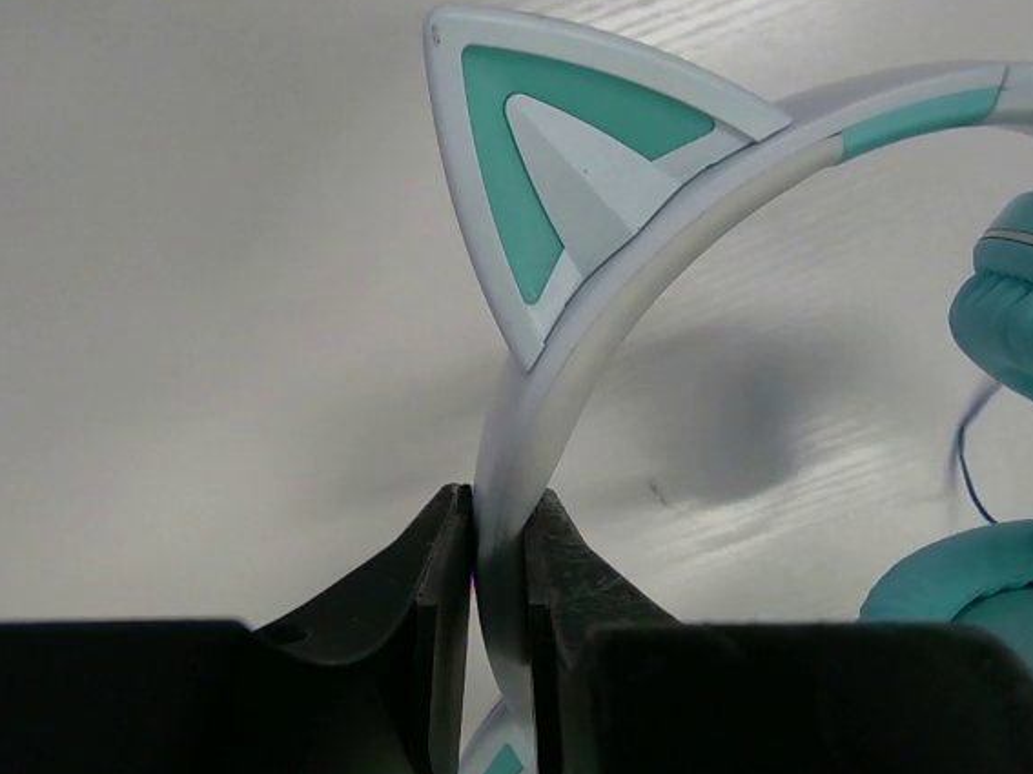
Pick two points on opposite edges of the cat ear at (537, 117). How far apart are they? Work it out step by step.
True size ~ 4.1 cm
Edge pixels: (437, 11), (641, 227)
Size in pixels = sqrt((641 - 437)**2 + (227 - 11)**2) = 297 px
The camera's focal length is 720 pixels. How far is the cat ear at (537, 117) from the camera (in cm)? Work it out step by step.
Distance = focal length * true size / size in pixels = 720 * 4.1 / 297 = 9.9 cm
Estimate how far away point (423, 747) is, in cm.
7.9
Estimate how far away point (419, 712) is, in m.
0.077
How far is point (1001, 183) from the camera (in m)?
0.268
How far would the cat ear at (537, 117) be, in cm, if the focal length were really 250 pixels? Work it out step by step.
Distance = focal length * true size / size in pixels = 250 * 4.1 / 297 = 3.5 cm
